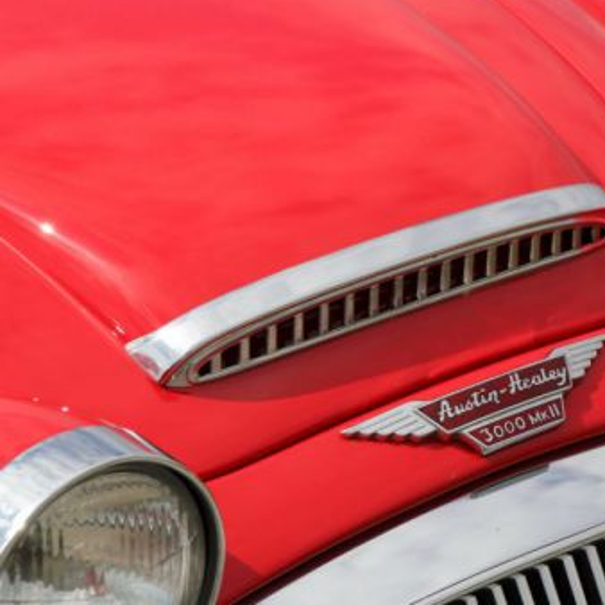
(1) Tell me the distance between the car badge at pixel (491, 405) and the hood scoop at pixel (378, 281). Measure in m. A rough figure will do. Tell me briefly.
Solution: roughly 0.1 meters
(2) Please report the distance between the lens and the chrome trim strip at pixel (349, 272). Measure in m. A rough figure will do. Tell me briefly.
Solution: Somewhere near 1.8 meters.
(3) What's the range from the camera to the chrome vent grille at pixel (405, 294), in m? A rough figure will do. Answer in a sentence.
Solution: Its depth is about 1.8 meters.
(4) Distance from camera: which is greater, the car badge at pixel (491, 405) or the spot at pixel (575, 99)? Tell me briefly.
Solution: Looks like the spot at pixel (575, 99).
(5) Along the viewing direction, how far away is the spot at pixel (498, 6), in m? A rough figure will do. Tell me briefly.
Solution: Close to 2.2 meters.
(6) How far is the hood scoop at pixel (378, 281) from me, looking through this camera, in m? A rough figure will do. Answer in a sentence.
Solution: The depth is 1.8 meters.
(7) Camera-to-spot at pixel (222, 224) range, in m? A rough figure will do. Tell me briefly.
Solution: Around 1.8 meters.
